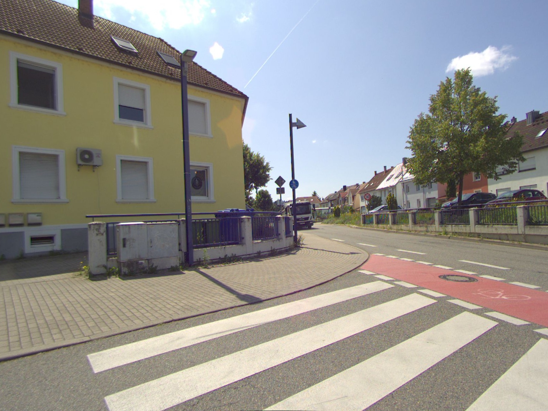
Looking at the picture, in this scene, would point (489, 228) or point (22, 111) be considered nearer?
point (22, 111)

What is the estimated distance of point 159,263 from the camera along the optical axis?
8.38 meters

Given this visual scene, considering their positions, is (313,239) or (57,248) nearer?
(57,248)

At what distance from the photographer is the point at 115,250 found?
802 cm

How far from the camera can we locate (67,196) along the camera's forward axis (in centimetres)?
1228

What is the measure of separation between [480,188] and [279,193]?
126 ft

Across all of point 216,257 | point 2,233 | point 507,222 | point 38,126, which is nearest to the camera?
point 216,257

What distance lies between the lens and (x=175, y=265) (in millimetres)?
8591

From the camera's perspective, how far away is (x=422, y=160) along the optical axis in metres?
20.3

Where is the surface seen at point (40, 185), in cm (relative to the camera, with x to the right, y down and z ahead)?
(-813, -66, 1191)

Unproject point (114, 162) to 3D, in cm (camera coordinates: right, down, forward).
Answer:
(-629, -165, 1346)

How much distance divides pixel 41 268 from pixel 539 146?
44200mm

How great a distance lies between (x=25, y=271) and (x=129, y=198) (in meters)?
5.98

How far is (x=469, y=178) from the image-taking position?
46.2 m

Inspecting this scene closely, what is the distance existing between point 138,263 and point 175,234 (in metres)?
1.41

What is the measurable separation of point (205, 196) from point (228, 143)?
3.02m

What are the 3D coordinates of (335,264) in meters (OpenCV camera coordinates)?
(1.58, 1.45, 8.61)

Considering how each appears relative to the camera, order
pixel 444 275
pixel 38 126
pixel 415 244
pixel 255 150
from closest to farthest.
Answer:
pixel 444 275, pixel 38 126, pixel 415 244, pixel 255 150

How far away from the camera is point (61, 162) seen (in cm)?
1225

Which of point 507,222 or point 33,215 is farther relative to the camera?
point 507,222

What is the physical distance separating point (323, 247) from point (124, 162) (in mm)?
8676

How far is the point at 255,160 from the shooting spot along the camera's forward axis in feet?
158

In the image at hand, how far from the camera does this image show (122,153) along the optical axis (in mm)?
13691
